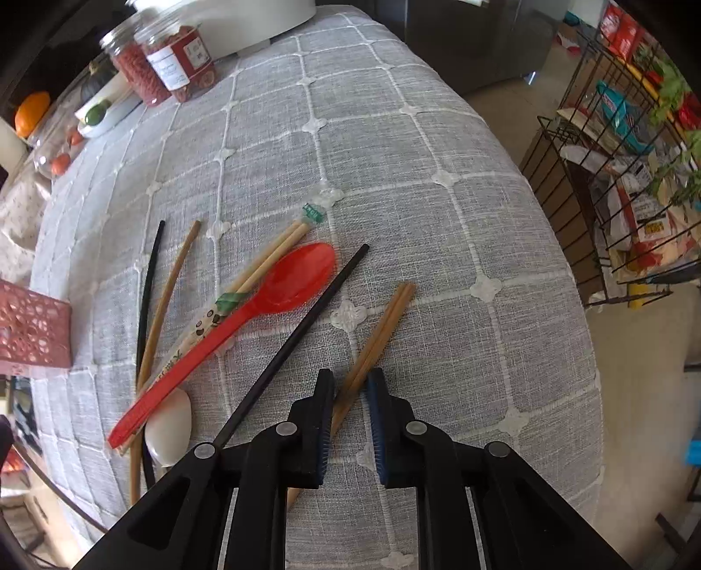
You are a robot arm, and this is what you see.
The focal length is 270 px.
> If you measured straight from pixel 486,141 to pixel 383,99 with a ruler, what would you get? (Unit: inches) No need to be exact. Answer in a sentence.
That's roughly 3 in.
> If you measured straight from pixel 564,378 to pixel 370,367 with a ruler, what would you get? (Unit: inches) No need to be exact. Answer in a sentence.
That's roughly 4 in.
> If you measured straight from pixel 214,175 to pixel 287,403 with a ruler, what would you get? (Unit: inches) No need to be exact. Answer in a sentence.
That's roughly 6 in.
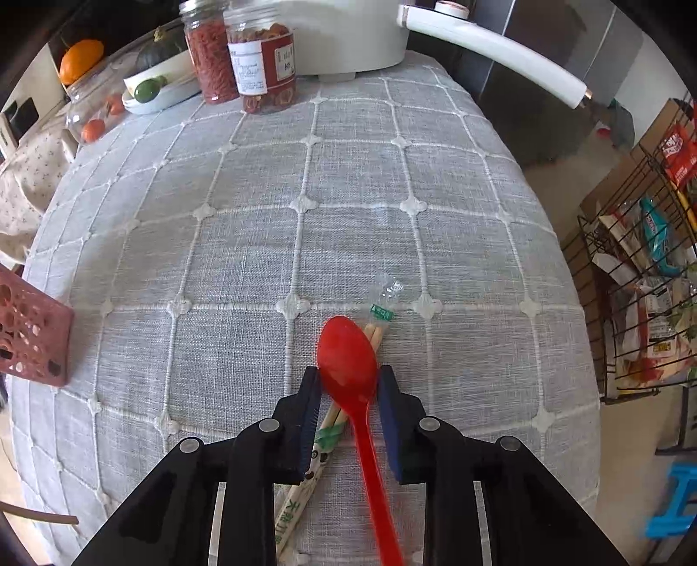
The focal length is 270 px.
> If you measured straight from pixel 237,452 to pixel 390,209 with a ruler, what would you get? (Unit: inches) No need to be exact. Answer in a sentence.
That's roughly 6 in.
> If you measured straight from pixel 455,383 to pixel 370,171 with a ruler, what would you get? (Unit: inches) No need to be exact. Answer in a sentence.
That's roughly 6 in.
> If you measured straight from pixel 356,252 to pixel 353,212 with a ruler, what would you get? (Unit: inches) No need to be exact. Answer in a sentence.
That's roughly 1 in.
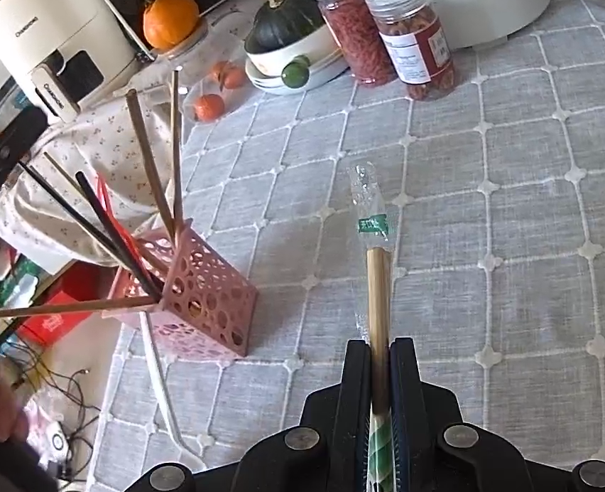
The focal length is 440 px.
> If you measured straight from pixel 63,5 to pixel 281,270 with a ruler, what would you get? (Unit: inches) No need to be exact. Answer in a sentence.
That's roughly 24 in.
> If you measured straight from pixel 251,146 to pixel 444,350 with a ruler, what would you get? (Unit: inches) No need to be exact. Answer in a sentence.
That's roughly 14 in.
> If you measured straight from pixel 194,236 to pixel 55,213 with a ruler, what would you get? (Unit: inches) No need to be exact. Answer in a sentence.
That's roughly 23 in.
